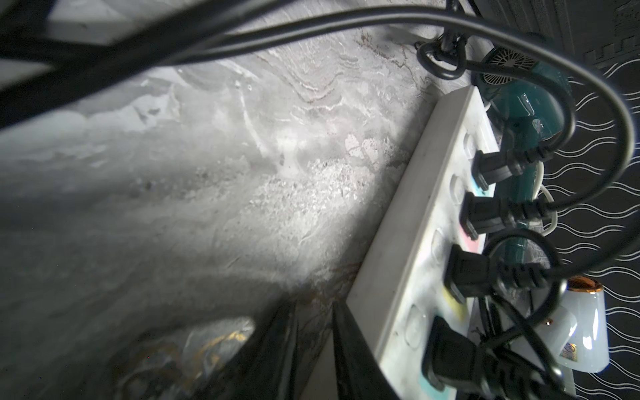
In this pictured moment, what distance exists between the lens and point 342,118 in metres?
0.117

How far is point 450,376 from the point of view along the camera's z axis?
9.2 cm

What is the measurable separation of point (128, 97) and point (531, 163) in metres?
0.214

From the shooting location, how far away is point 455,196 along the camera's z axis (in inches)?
5.01

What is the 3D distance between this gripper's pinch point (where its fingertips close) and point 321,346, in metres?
0.016

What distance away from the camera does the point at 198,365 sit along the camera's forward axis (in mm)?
71

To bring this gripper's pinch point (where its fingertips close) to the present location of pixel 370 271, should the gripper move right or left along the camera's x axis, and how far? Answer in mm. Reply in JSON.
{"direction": "right", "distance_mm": 26}

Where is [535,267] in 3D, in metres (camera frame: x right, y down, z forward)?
(0.105, 0.035, 0.106)

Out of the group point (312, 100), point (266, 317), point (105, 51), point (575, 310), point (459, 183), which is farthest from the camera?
point (575, 310)

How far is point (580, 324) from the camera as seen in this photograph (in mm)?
311

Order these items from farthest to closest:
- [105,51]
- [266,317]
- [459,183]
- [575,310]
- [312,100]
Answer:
[575,310], [459,183], [312,100], [266,317], [105,51]

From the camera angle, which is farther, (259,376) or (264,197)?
(264,197)

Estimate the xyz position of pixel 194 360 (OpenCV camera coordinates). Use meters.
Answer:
(-0.038, 0.051, 0.070)

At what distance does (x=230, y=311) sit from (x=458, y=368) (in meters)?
0.094

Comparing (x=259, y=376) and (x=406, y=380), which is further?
(x=406, y=380)

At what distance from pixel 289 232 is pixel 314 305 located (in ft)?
0.109

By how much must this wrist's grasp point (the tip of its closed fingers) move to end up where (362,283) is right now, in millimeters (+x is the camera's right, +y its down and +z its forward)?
(21, -10, 7)

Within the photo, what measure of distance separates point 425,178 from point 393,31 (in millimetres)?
97

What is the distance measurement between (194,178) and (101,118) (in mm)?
27

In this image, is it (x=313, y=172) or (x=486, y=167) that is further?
(x=486, y=167)

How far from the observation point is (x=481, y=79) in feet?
0.779

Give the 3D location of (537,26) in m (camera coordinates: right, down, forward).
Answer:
(0.302, -0.206, 0.302)

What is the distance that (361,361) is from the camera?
0.066 metres

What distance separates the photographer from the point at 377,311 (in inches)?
3.52

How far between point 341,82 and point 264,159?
0.061m

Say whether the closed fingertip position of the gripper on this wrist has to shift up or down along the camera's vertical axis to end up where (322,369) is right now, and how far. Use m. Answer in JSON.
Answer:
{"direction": "down", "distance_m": 0.018}

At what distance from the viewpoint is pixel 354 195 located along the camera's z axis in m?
0.119
